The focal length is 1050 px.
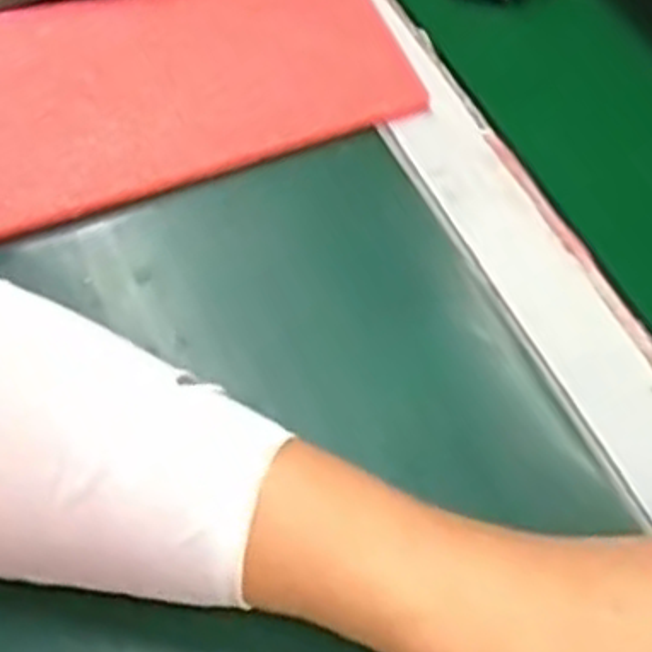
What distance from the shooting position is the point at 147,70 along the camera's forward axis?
1.375ft

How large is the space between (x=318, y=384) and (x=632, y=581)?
5.00 inches

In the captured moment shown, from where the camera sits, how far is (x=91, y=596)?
313 millimetres

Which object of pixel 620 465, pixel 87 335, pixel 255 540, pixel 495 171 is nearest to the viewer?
pixel 255 540

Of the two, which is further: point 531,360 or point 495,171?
point 495,171

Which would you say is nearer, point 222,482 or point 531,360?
point 222,482

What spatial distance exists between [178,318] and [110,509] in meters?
0.104

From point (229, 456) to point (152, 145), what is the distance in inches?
6.30

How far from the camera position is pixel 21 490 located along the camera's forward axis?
0.952 feet

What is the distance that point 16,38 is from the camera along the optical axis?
0.430 m

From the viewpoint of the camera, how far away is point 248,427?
0.297 metres

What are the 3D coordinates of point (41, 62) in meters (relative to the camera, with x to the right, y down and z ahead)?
(-0.120, -0.111, 0.423)

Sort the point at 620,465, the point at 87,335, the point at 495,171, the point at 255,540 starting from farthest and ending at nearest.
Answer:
1. the point at 495,171
2. the point at 620,465
3. the point at 87,335
4. the point at 255,540

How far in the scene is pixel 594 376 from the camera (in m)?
0.369

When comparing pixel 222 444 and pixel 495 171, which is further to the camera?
pixel 495 171

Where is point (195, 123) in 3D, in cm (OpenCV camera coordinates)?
(-5.2, -8.1, 40.8)

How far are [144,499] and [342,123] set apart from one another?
0.620 ft

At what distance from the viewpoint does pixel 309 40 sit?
0.430 m

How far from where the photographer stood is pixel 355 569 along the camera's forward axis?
274mm

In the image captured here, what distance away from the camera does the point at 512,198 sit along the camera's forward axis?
402mm

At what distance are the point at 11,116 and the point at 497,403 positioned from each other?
0.220m

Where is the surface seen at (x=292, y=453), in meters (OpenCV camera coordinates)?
(-0.010, 0.034, 0.293)
